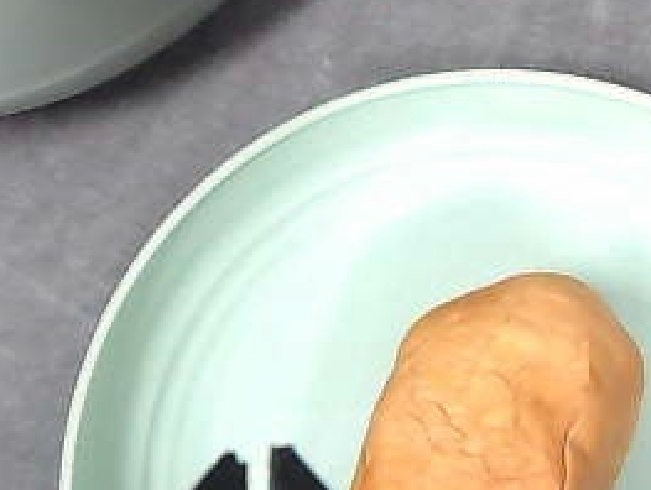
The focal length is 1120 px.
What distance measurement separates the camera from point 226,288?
12.00 inches

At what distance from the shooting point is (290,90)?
0.331m

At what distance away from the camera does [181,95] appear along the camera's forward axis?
1.113 feet

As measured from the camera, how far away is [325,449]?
0.957 ft

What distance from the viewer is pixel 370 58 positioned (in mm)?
329

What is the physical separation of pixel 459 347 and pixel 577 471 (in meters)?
0.033

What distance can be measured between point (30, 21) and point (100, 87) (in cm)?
6.6

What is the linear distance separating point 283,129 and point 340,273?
1.65 inches

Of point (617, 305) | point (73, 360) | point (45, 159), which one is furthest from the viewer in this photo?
point (45, 159)

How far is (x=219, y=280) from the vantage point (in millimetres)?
304

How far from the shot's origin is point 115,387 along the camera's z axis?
0.952 feet

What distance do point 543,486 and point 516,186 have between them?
0.326 feet

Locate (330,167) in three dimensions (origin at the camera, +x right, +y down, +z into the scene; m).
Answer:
(0.001, -0.021, 0.303)

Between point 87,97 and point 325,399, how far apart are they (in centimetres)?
12.5

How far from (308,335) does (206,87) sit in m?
0.087

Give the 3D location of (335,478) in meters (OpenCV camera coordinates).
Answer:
(0.002, 0.060, 0.289)

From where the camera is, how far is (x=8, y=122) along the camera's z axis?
0.349 metres

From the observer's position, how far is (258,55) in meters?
0.338

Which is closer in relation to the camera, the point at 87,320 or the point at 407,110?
the point at 407,110

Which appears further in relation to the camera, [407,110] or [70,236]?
[70,236]

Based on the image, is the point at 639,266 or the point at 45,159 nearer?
the point at 639,266

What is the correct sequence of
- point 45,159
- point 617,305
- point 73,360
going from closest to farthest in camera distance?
1. point 617,305
2. point 73,360
3. point 45,159

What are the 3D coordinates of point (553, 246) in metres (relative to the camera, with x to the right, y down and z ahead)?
(0.059, 0.000, 0.294)
